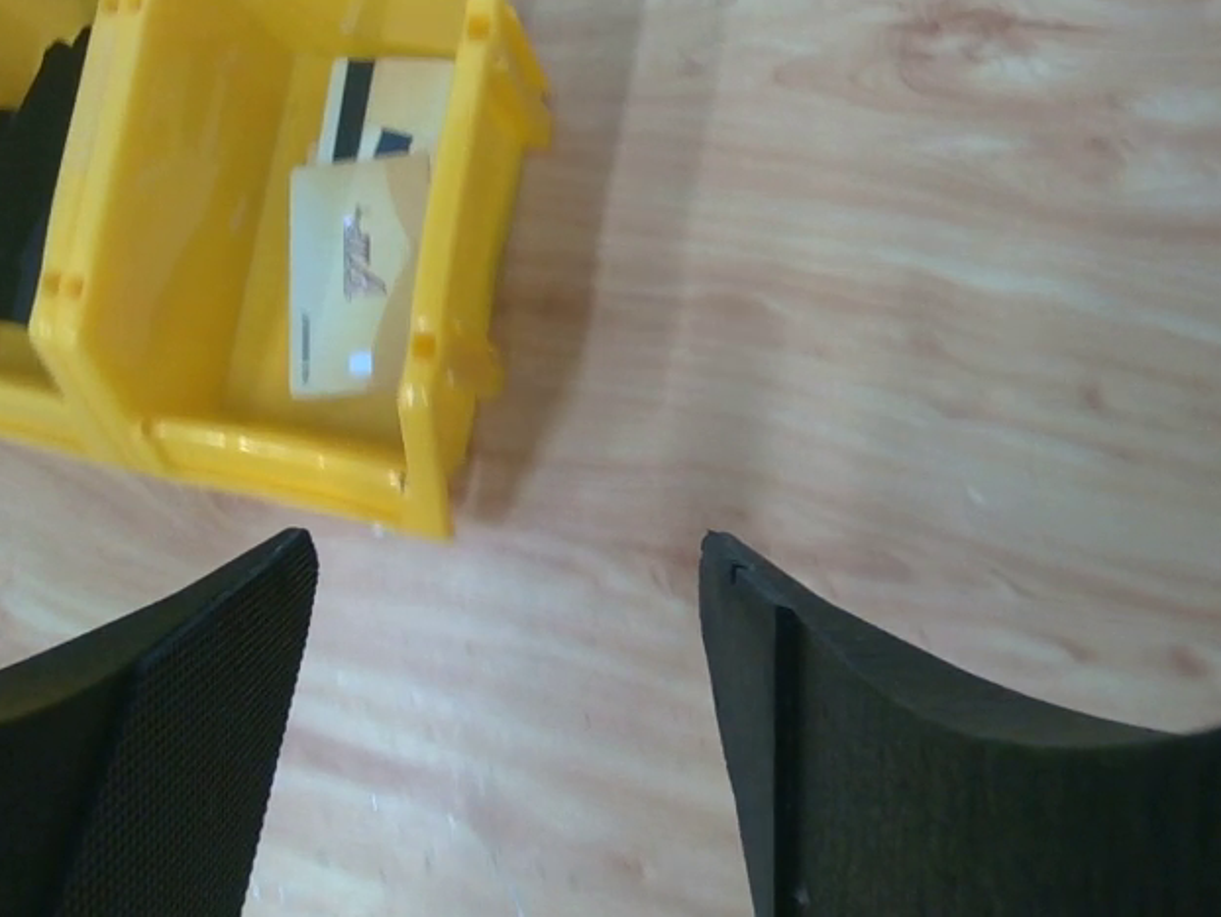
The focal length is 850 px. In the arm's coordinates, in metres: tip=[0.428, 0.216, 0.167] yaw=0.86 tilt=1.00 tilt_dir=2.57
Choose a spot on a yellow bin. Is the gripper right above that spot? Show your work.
Yellow bin: pixel (214, 44)
Spot straight below the gripper: (616, 546)
Gap right in the image ≈ -0.124 m
Gap up in the image ≈ 0.165 m
Image right, in the arm's axes = (cos(yaw), sin(yaw)) = (cos(0.86), sin(0.86)) = (0.652, 0.758)
Image up, in the arm's axes = (-sin(yaw), cos(yaw)) = (-0.758, 0.652)
Move = gap right × image right + gap up × image up = -0.124 × (0.652, 0.758) + 0.165 × (-0.758, 0.652) = (-0.206, 0.014) m
Target = tip + move = (0.428, 0.216) + (-0.206, 0.014) = (0.222, 0.230) m
Length of the move = √((-0.206)² + 0.014²) = 0.206 m
Lined up (within 0.02 m)? 0.206 ≥ 0.02, so no
